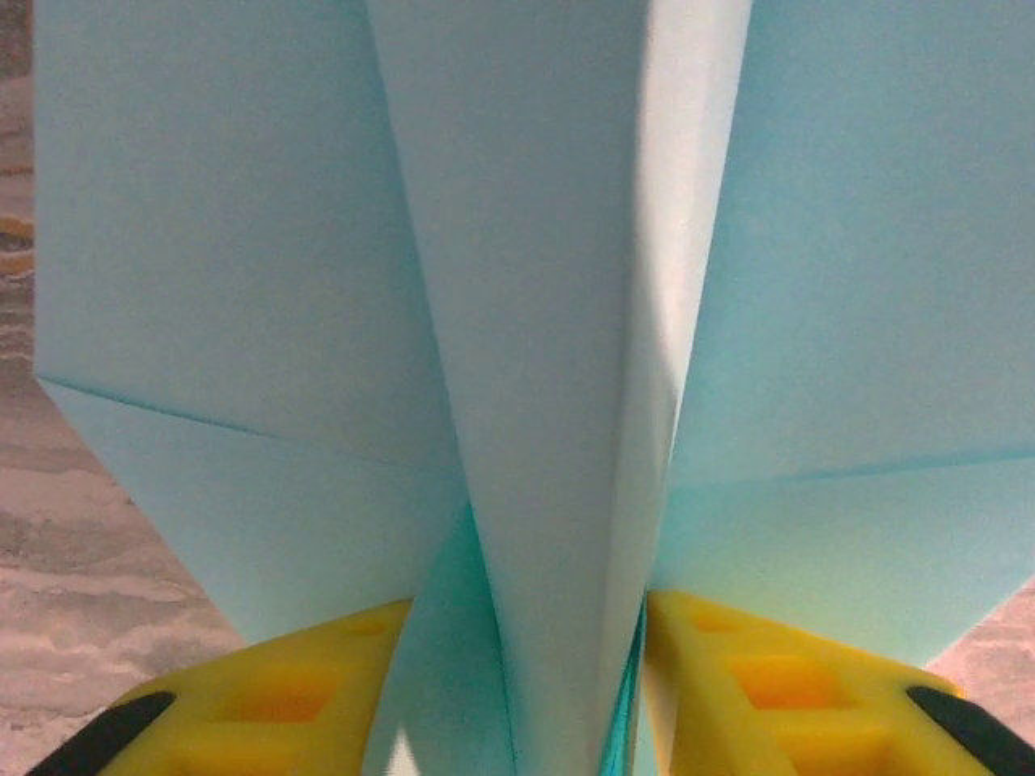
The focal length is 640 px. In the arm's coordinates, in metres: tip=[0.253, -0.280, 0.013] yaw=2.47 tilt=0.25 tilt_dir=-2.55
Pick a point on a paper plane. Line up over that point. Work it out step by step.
Paper plane: pixel (552, 325)
Spot straight below the gripper: (534, 627)
Offset right in the image ≈ 0.002 m
Offset up in the image ≈ 0.046 m
Image right, in the arm's axes = (cos(yaw), sin(yaw)) = (cos(2.47), sin(2.47)) = (-0.783, 0.622)
Image up, in the arm's axes = (-sin(yaw), cos(yaw)) = (-0.622, -0.783)
Move = offset right × image right + offset up × image up = 0.002 × (-0.783, 0.622) + 0.046 × (-0.622, -0.783) = (-0.030, -0.035) m
Target = tip + move = (0.253, -0.280) + (-0.030, -0.035) = (0.223, -0.315) m
Length of the move = √((-0.030)² + (-0.035)²) = 0.046 m
Lined up before the move (within 0.02 m)? 0.046 ≥ 0.02, so no
